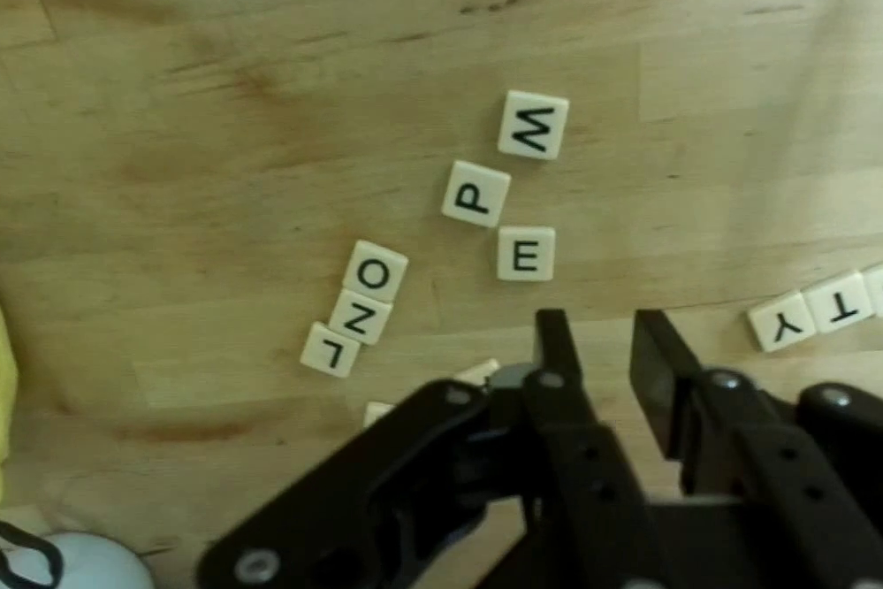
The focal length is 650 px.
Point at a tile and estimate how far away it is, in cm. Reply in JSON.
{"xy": [535, 114], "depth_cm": 19.7}
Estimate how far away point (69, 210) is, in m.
0.223
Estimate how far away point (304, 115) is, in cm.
20.3
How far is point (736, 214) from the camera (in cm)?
21.1
